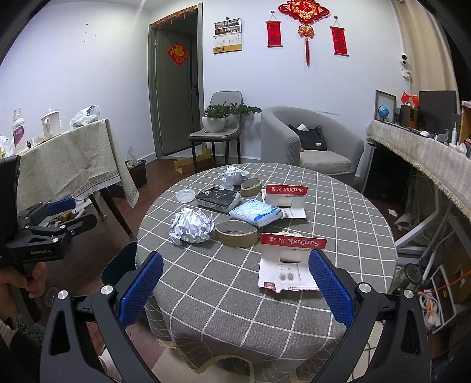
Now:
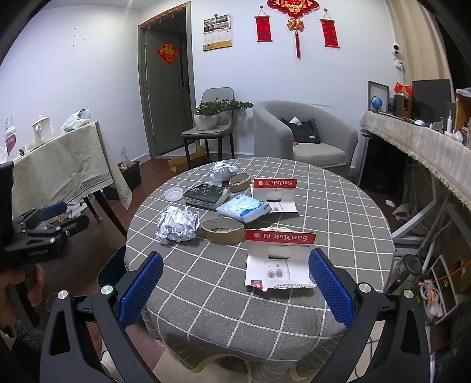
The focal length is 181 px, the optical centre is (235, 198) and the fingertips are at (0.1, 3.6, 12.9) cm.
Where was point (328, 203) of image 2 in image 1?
[335, 211]
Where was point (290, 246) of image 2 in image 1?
[302, 251]
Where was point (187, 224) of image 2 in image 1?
[201, 226]
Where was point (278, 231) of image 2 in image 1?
[292, 236]
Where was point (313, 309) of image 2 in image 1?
[322, 311]
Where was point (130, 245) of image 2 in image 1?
[141, 244]
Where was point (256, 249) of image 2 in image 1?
[269, 252]
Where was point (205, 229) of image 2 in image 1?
[219, 232]
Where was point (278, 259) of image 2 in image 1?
[290, 263]
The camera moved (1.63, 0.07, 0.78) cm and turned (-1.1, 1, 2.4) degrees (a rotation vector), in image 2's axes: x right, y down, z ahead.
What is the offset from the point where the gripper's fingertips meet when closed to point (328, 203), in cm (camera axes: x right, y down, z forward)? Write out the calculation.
Same point in image 1: (335, 211)
Lens distortion: too large to triangulate
Estimated depth ≈ 31.3 cm
Right of the camera ≈ 17.8 cm
Down from the camera ≈ 0.9 cm
Offset = (right, down, depth) - fingertips = (17.8, 0.9, 31.3) - (0.1, 3.6, 12.9) = (17.7, -2.7, 18.4) cm
Between the fingers? no
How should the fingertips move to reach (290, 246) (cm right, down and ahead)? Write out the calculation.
Same point in image 1: (302, 251)
Lens distortion: too large to triangulate
Estimated depth ≈ 19.0 cm
Right of the camera ≈ 6.1 cm
Down from the camera ≈ 5.3 cm
Offset = (right, down, depth) - fingertips = (6.1, 5.3, 19.0) - (0.1, 3.6, 12.9) = (6.0, 1.7, 6.1) cm
Between the fingers? no
